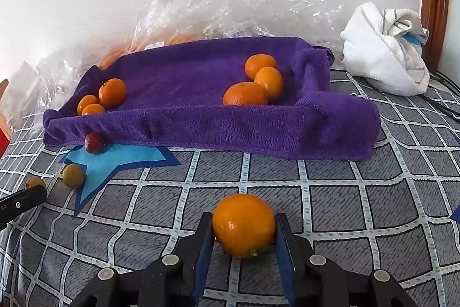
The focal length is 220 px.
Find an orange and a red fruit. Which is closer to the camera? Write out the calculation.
Orange: pixel (242, 219), depth ≈ 10.3 cm
Red fruit: pixel (94, 141), depth ≈ 18.9 cm
Compare the depths: 10.3 < 18.9
Closer to the camera: orange
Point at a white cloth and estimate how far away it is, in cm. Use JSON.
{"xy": [377, 53], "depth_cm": 20.1}
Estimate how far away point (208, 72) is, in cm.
28.3
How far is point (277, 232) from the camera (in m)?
0.105
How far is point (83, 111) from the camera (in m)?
0.210
